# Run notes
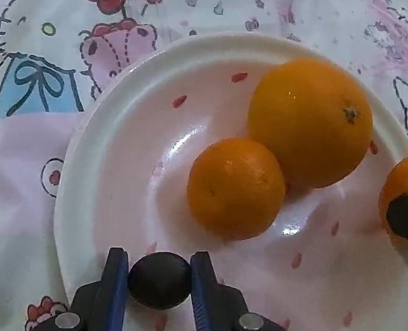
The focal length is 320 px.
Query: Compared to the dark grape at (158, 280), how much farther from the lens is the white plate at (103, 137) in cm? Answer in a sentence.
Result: The difference in camera distance, the white plate at (103, 137) minus the dark grape at (158, 280), is 2.6cm.
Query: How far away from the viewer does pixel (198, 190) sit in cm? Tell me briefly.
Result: Pixel (198, 190) has a depth from the camera of 13.1cm.
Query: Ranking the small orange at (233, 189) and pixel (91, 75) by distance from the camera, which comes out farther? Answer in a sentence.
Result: For the small orange at (233, 189) versus pixel (91, 75), the deeper object is pixel (91, 75).
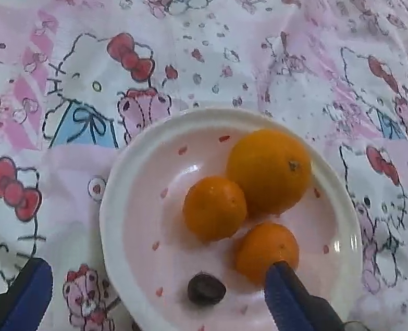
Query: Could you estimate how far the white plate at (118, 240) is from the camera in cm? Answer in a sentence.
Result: Along the camera's viewing axis, the white plate at (118, 240) is 18.4cm out.
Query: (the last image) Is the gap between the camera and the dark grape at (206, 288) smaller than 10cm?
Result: no
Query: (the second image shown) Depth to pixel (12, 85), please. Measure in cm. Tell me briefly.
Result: The distance between the lens and pixel (12, 85) is 22.1cm.
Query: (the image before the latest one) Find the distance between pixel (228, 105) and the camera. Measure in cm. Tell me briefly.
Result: The z-distance from the camera to pixel (228, 105) is 17.1cm.
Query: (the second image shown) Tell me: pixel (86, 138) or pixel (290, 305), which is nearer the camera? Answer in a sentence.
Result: Of the two, pixel (86, 138) and pixel (290, 305), the one nearest the camera is pixel (290, 305).
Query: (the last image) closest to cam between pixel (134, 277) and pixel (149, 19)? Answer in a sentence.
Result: The nearer to the camera, of pixel (134, 277) and pixel (149, 19), is pixel (134, 277).
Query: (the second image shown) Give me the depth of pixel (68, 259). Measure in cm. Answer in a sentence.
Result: Seen from the camera, pixel (68, 259) lies at a depth of 17.8cm.
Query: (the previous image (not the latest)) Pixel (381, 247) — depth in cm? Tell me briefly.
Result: Measured from the camera, pixel (381, 247) is 16.1cm away.
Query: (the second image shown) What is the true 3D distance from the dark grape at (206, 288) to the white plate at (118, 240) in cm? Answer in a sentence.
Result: A straight line from the dark grape at (206, 288) to the white plate at (118, 240) would be 6.2cm long.
